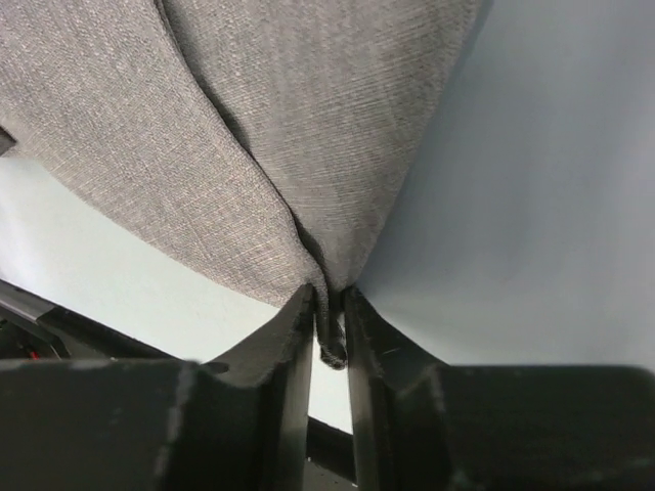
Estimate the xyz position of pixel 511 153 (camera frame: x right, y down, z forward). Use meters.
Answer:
(0.048, -0.023, 0.107)

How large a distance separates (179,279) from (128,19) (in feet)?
0.425

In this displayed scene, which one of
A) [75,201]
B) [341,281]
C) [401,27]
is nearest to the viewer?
[401,27]

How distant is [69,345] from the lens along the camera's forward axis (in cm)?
39.7

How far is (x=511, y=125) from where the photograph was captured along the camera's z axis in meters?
0.104

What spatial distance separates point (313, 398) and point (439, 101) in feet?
0.531

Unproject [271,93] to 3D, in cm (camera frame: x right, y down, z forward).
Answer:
(-1.7, -4.5, 12.5)

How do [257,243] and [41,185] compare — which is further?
[41,185]

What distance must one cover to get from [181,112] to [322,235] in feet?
0.227

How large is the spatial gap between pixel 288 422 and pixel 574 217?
8.9 cm

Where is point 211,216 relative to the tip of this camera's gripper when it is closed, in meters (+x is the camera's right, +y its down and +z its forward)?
(-0.044, -0.027, 0.010)

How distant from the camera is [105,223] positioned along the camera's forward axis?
0.798ft

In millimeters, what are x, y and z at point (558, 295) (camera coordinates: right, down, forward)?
(67, 15, 118)

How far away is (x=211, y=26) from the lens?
5.03 inches

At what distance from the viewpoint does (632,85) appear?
0.088 m

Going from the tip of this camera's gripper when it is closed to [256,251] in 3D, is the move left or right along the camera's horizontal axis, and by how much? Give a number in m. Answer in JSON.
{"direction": "left", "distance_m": 0.026}

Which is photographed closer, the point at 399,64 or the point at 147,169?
the point at 399,64

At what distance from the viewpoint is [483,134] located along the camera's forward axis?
0.356ft

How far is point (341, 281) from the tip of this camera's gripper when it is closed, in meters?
0.008

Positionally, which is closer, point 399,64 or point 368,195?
point 399,64

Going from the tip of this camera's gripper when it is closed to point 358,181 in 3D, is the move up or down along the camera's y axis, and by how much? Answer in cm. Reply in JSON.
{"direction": "up", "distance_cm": 3.5}

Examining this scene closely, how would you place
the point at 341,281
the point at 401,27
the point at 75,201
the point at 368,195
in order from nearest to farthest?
the point at 401,27 < the point at 368,195 < the point at 341,281 < the point at 75,201

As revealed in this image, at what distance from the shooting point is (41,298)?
40.8 cm

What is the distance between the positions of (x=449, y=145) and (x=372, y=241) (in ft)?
0.130

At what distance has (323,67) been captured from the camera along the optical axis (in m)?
0.110

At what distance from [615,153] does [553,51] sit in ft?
0.092

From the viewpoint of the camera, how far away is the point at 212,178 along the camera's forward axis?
15.3 cm
